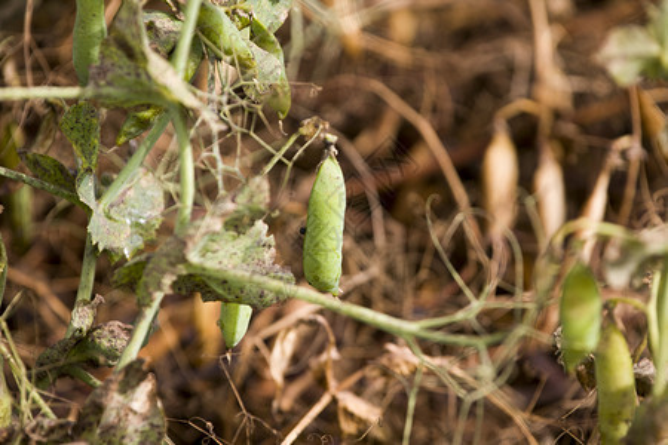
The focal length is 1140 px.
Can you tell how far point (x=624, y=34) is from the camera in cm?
42.2
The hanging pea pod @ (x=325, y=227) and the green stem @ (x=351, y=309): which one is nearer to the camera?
green stem
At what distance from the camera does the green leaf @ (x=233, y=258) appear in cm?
44.1
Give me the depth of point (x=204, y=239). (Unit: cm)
42.6
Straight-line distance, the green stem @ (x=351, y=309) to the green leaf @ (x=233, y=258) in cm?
5.5
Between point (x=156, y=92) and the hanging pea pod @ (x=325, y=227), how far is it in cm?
9.6
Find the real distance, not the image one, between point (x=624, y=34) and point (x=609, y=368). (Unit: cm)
12.7
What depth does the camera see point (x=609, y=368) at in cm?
43.9
